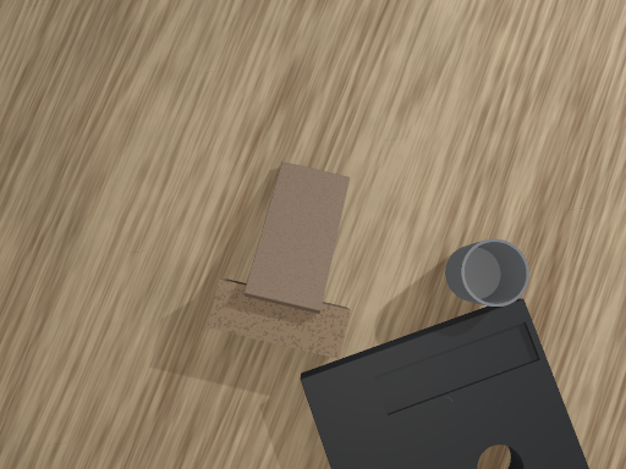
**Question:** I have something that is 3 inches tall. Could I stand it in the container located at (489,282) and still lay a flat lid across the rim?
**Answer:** Nope.

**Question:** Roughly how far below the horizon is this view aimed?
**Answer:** 85 degrees.

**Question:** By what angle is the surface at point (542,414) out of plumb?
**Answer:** 90 degrees.

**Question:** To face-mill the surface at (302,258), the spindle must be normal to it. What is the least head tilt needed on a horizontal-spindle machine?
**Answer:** 71 degrees.

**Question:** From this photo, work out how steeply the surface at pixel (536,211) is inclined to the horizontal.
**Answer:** 0 degrees.

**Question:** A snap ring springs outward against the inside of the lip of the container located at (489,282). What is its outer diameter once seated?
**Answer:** 2 inches.

